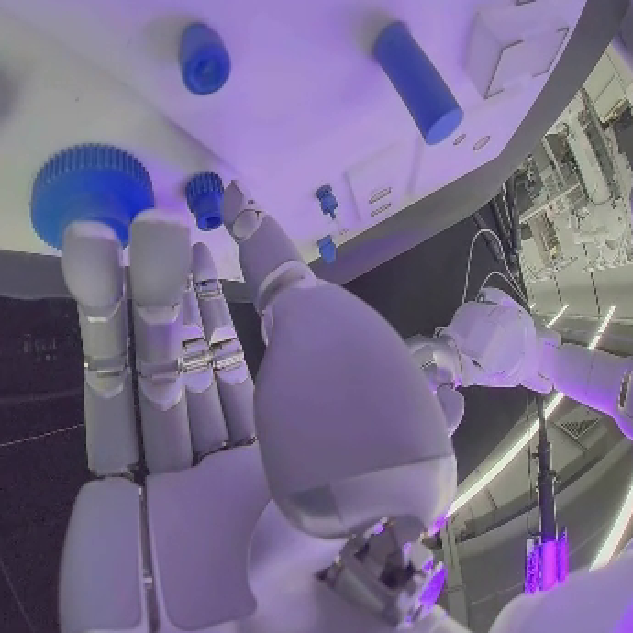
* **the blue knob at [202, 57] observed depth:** 42 mm
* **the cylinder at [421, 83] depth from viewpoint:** 67 mm
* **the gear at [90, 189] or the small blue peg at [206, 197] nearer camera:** the gear
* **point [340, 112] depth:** 104 mm
